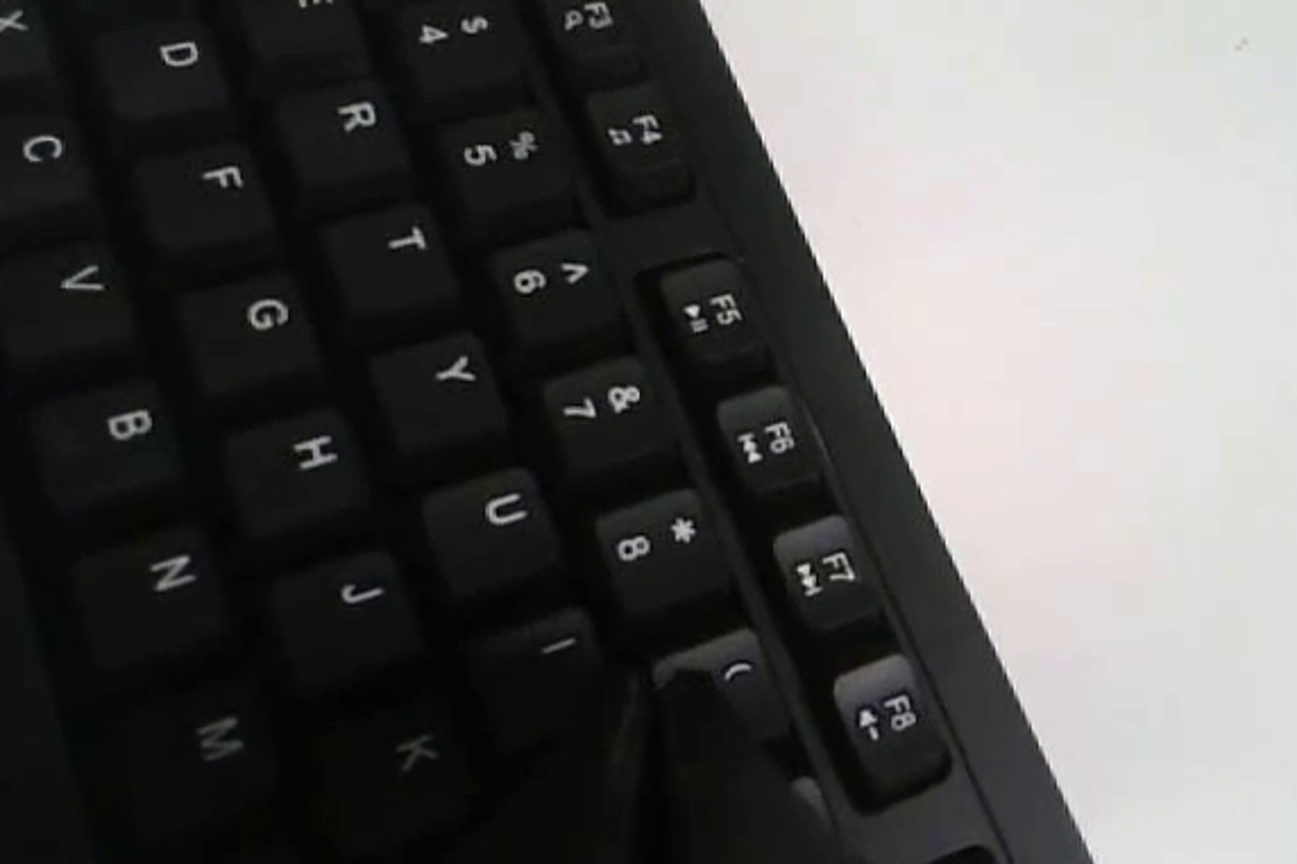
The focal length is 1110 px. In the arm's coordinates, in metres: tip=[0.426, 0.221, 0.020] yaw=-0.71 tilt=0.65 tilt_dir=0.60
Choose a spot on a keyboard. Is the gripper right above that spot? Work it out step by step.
Keyboard: at (391, 375)
Spot straight below the gripper: (634, 811)
Gap right in the image ~ -0.031 m
Gap up in the image ~ 0.051 m
Image right, in the arm's axes = (cos(yaw), sin(yaw)) = (cos(-0.71), sin(-0.71)) = (0.758, -0.652)
Image up, in the arm's axes = (-sin(yaw), cos(yaw)) = (0.652, 0.758)
Move = gap right * image right + gap up * image up = -0.031 * (0.758, -0.652) + 0.051 * (0.652, 0.758) = (0.010, 0.059) m
New position = tip + move = (0.426, 0.221) + (0.010, 0.059) = (0.436, 0.280) m
Distance to move = sqrt(0.010**2 + 0.059**2) = 0.060 m
Lined up (within 0.02 m)? 0.060 >= 0.02, so no
